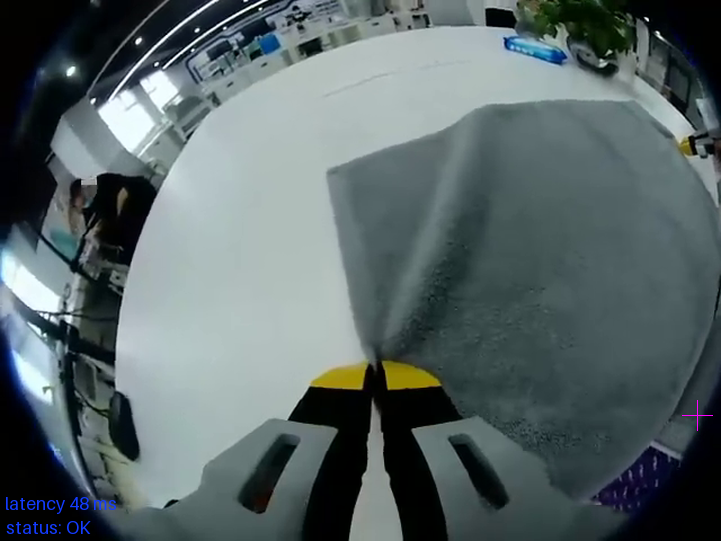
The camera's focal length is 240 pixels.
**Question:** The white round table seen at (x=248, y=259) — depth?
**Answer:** Roughly 7.4 in.

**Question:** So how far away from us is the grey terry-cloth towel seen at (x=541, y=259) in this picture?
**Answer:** Estimated at 4.7 in.

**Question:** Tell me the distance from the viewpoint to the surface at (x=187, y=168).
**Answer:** Its depth is about 15.5 in.

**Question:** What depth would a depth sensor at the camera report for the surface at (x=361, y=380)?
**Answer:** It's about 3.6 in away.

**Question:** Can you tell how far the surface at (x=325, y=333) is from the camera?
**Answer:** Depth: 5.5 in.

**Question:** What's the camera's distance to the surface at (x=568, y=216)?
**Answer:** Roughly 4.9 in from the viewpoint.

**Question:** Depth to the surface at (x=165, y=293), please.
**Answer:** 8.2 in from the camera.

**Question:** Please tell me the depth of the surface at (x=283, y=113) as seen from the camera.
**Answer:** About 13.6 in.

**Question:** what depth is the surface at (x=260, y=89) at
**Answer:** Close to 21.8 in.

